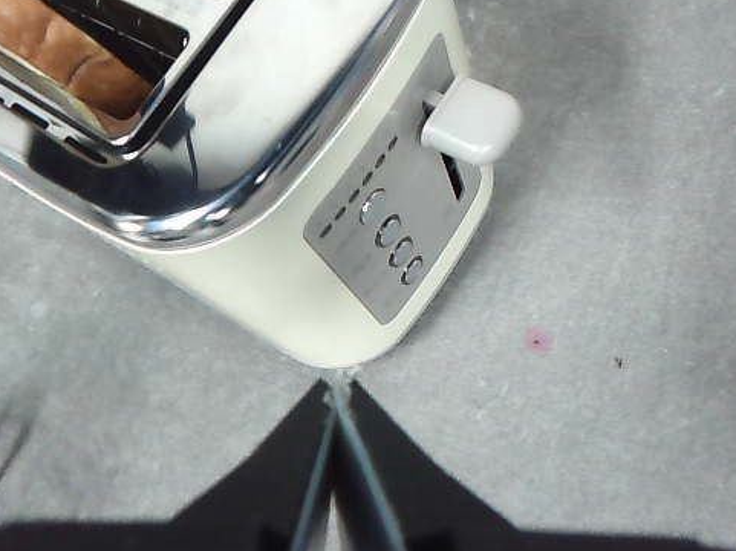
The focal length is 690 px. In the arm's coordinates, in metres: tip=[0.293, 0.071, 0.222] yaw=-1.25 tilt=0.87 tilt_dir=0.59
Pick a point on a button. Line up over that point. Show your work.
Button: at (470, 121)
Spot straight below the gripper: (483, 514)
Error right in the picture ≈ 0.022 m
Error up in the picture ≈ 0.113 m
Picture right, in the arm's axes = (cos(yaw), sin(yaw)) = (cos(-1.25), sin(-1.25)) = (0.315, -0.949)
Picture up, in the arm's axes = (-sin(yaw), cos(yaw)) = (0.949, 0.315)
Move = error right · picture right + error up · picture up = 0.022 · (0.315, -0.949) + 0.113 · (0.949, 0.315) = (0.114, 0.015) m
New position = tip + move = (0.293, 0.071) + (0.114, 0.015) = (0.407, 0.086) m
Distance to move = √(0.114² + 0.015²) = 0.115 m
Lined up to begin with (within 0.02 m)? 0.115 ≥ 0.02, so no
